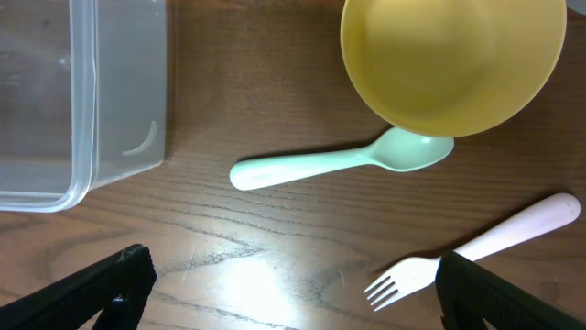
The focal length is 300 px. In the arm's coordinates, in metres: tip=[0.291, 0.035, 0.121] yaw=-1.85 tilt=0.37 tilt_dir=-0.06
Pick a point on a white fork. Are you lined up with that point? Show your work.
White fork: pixel (554, 212)
Where the gripper would land: (305, 197)
Gap right in the picture ≈ 0.173 m
Gap up in the picture ≈ -0.005 m
Picture right, in the arm's axes = (cos(yaw), sin(yaw)) = (cos(-1.85), sin(-1.85)) = (-0.276, -0.961)
Picture up, in the arm's axes = (-sin(yaw), cos(yaw)) = (0.961, -0.276)
Move = gap right · picture right + gap up · picture up = 0.173 · (-0.276, -0.961) + (-0.005) · (0.961, -0.276) = (-0.053, -0.165) m
Goal = tip + move = (0.291, 0.035) + (-0.053, -0.165) = (0.238, -0.130) m
Length of the move = √((-0.053)² + (-0.165)²) = 0.173 m
Lined up (within 0.02 m)? 0.173 ≥ 0.02, so no
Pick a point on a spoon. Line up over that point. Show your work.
Spoon: pixel (404, 151)
Where the gripper would land: (305, 197)
Gap right in the picture ≈ 0.069 m
Gap up in the picture ≈ 0.035 m
Picture right, in the arm's axes = (cos(yaw), sin(yaw)) = (cos(-1.85), sin(-1.85)) = (-0.276, -0.961)
Picture up, in the arm's axes = (-sin(yaw), cos(yaw)) = (0.961, -0.276)
Move = gap right · picture right + gap up · picture up = 0.069 · (-0.276, -0.961) + 0.035 · (0.961, -0.276) = (0.015, -0.076) m
Goal = tip + move = (0.291, 0.035) + (0.015, -0.076) = (0.306, -0.041) m
Length of the move = √(0.015² + (-0.076)²) = 0.077 m
Lined up before moving (within 0.02 m)? 0.077 ≥ 0.02, so no
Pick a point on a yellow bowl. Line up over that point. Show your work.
Yellow bowl: pixel (450, 60)
Where the gripper would land: (305, 197)
Gap right in the picture ≈ 0.100 m
Gap up in the picture ≈ 0.100 m
Picture right, in the arm's axes = (cos(yaw), sin(yaw)) = (cos(-1.85), sin(-1.85)) = (-0.276, -0.961)
Picture up, in the arm's axes = (-sin(yaw), cos(yaw)) = (0.961, -0.276)
Move = gap right · picture right + gap up · picture up = 0.100 · (-0.276, -0.961) + 0.100 · (0.961, -0.276) = (0.069, -0.124) m
Goal = tip + move = (0.291, 0.035) + (0.069, -0.124) = (0.360, -0.089) m
Length of the move = √(0.069² + (-0.124)²) = 0.142 m
Lined up before moving (within 0.02 m)? 0.142 ≥ 0.02, so no
